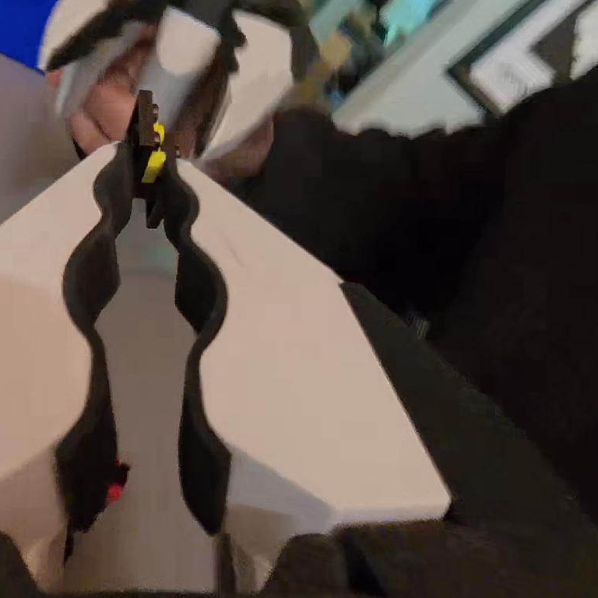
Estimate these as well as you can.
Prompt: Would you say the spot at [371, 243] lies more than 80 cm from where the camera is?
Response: No.

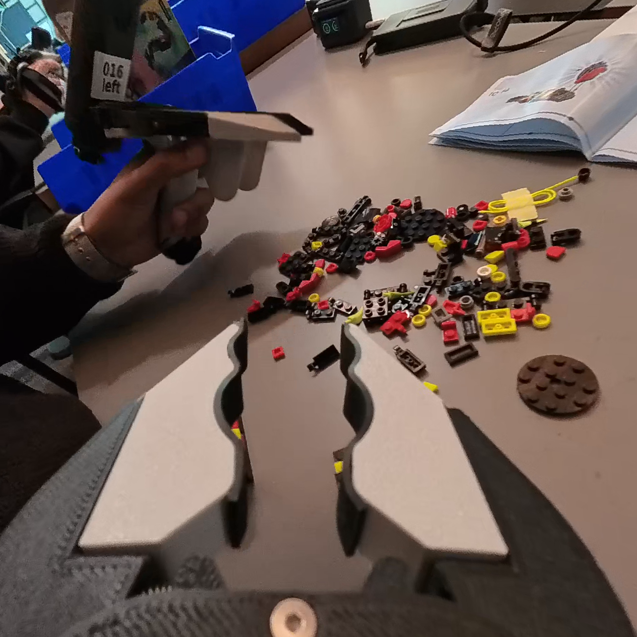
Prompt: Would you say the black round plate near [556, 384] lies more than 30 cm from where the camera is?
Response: No.

